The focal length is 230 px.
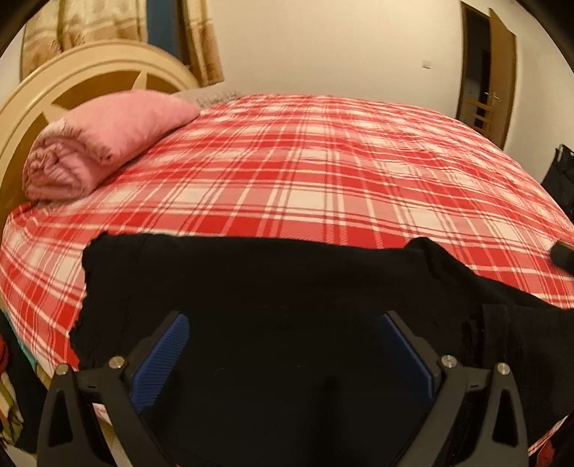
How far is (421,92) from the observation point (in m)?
1.61

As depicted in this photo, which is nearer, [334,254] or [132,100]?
[334,254]

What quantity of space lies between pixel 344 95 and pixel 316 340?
204.6 centimetres

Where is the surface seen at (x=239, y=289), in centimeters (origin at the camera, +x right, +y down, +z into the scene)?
(-3.2, 3.7, 14.6)

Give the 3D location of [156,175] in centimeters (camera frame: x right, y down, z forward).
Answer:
(-24.1, -11.2, 36.6)

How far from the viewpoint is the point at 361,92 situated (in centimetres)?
165.8

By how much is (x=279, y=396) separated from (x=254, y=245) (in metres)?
0.10

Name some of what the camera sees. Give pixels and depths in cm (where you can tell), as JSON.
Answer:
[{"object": "black bag", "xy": [564, 181]}, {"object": "black pants", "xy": [288, 285], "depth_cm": 14.9}, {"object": "round cream headboard", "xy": [65, 84]}, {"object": "rolled pink blanket", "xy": [99, 143], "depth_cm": 31.2}, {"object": "red plaid cover", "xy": [326, 173], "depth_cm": 33.7}, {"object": "wooden door", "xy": [500, 69]}]

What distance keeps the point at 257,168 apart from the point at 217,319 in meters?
0.27

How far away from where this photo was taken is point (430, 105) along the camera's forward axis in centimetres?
167.9

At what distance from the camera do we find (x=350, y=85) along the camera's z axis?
63.47 inches

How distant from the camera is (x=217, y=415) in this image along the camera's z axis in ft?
0.31

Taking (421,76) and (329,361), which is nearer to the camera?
(329,361)

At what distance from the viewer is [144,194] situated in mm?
315

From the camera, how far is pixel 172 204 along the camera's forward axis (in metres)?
0.29

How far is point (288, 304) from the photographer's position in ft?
0.47

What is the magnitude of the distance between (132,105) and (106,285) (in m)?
0.53
